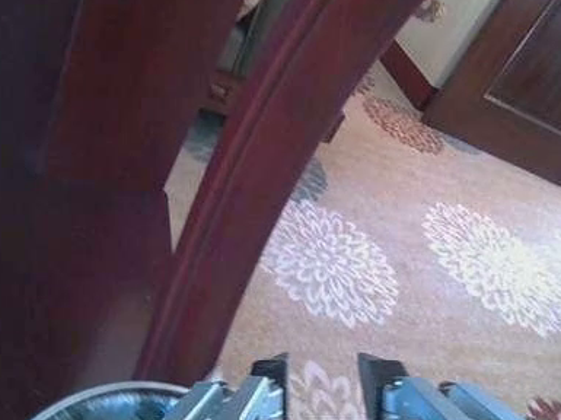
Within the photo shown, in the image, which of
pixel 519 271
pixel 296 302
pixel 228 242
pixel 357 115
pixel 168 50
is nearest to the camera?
pixel 228 242

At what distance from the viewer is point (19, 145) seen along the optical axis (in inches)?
30.83

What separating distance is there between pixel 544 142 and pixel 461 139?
30.6 centimetres

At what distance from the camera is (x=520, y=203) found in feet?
5.872

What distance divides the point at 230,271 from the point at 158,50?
364 mm

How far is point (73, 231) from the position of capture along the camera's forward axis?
76.6 cm

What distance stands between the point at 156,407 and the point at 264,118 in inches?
9.08

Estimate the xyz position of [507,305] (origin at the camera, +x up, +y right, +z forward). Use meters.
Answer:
(-0.218, 0.518, 1.270)

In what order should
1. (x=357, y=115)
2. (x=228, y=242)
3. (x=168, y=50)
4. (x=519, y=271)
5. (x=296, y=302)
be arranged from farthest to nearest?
(x=357, y=115) → (x=519, y=271) → (x=296, y=302) → (x=168, y=50) → (x=228, y=242)

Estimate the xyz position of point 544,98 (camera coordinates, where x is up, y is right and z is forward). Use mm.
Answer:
(374, 886, 1900)

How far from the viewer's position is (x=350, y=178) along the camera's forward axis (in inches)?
55.03

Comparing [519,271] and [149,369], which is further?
[519,271]

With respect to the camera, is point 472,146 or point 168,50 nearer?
point 168,50

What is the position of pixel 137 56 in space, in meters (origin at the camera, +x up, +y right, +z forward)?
(0.195, -0.181, 0.741)

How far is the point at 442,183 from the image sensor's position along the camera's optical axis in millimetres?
1634

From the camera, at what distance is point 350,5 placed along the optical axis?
0.367m

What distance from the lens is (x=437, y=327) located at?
1.086 metres

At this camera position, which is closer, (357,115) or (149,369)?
(149,369)

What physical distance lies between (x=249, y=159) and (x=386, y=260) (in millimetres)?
789

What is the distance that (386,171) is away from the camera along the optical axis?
4.982 ft

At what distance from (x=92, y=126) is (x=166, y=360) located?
392 mm

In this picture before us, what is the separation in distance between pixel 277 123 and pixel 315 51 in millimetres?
63

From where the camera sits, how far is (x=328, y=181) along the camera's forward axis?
4.380ft
